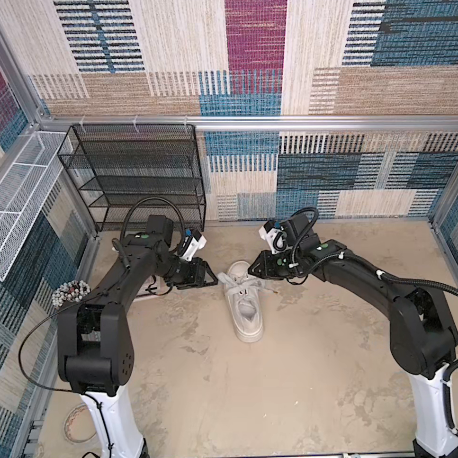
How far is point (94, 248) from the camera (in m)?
1.200
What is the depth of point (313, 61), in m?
0.855
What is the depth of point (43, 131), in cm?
94.5
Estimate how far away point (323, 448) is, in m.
0.793
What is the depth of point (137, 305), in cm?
100.9
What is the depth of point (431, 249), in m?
1.149
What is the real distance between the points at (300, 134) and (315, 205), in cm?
28.2
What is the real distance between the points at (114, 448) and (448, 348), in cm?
57.6
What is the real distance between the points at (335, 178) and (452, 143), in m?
0.342
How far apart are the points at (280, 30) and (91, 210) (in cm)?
80.1
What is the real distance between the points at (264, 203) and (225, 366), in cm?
55.7
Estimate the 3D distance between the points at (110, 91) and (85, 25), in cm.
14.8
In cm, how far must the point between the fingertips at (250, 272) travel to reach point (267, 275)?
11.3
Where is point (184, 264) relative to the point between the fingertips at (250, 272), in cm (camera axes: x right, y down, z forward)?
-15.1, -2.2, -11.3
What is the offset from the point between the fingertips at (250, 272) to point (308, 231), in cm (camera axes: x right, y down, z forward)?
12.4, -9.4, -16.8
